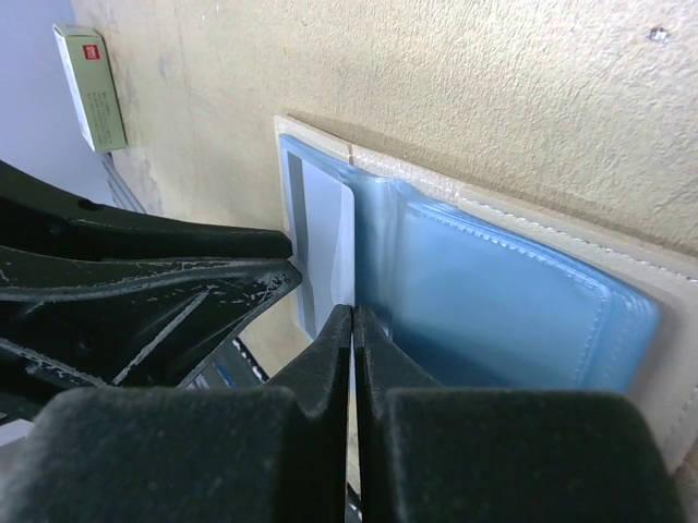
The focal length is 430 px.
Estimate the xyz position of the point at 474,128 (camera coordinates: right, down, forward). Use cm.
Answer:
(2.8, -3.3, 10.0)

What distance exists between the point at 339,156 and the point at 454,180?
0.154ft

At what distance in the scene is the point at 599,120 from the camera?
0.078m

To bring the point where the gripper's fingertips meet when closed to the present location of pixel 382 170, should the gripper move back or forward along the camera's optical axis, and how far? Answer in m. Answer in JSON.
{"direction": "back", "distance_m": 0.022}

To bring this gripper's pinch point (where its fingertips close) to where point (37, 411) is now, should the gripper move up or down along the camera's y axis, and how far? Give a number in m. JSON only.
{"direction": "down", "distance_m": 0.035}

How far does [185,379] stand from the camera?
170 mm

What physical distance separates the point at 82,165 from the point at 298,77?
59.2 cm

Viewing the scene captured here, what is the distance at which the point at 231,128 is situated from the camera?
8.61 inches

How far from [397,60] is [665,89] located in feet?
0.214

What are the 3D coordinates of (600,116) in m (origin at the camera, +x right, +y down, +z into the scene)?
(0.045, -0.028, 0.077)

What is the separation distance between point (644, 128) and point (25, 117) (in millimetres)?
688

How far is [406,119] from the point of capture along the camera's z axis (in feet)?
0.385

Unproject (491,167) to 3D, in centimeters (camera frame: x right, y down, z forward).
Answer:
(3.2, -2.3, 10.0)

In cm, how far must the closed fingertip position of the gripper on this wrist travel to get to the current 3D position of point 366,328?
3.3

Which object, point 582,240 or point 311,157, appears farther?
point 311,157

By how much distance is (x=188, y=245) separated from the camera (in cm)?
17.3

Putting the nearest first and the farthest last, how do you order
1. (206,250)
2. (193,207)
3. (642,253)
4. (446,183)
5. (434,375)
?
(642,253), (446,183), (434,375), (206,250), (193,207)

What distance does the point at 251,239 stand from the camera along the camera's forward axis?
0.180m

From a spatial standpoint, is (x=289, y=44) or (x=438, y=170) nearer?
(x=438, y=170)

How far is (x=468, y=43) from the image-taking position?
0.095 meters

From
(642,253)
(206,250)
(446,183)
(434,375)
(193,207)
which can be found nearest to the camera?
(642,253)

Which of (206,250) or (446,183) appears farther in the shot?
(206,250)

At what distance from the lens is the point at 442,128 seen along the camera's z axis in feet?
0.355

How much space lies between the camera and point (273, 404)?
0.111 feet

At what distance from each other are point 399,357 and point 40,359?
123mm

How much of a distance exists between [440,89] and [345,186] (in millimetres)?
44

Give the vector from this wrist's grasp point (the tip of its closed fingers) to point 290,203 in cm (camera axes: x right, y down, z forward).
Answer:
(-2.6, -4.2, 2.7)
